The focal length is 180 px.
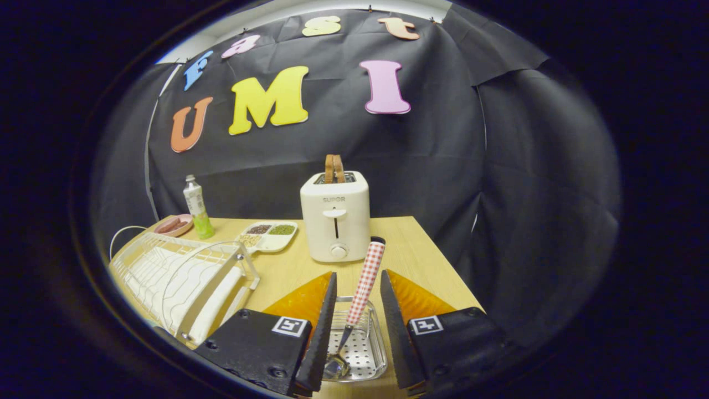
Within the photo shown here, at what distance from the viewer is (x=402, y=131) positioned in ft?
1.932

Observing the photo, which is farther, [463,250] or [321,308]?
[463,250]

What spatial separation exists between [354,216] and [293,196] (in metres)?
0.406

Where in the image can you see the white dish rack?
[182,282]

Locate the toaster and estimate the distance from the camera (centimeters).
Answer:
(334, 216), 28.2 centimeters

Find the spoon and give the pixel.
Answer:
(363, 287)

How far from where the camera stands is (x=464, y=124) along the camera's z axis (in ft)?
1.913

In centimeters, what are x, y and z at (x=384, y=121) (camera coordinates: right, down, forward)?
(8.7, -34.1, 57.1)

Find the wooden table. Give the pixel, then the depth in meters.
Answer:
(421, 243), 0.404 meters

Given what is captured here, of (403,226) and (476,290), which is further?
(476,290)

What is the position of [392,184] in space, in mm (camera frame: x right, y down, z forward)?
(121, -82, 651)

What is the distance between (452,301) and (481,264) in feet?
2.017

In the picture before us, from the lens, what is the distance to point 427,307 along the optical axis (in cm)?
7.7

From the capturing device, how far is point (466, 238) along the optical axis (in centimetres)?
74.9

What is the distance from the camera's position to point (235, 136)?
522 millimetres

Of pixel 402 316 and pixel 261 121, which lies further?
pixel 261 121

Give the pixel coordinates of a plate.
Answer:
[215, 301]

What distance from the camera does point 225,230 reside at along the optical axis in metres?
0.471

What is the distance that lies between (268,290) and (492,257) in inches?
31.28

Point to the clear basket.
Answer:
[356, 347]

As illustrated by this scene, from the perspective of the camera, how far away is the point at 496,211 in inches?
22.54

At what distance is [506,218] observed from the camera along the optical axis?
50.4 centimetres

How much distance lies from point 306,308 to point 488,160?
0.829 m
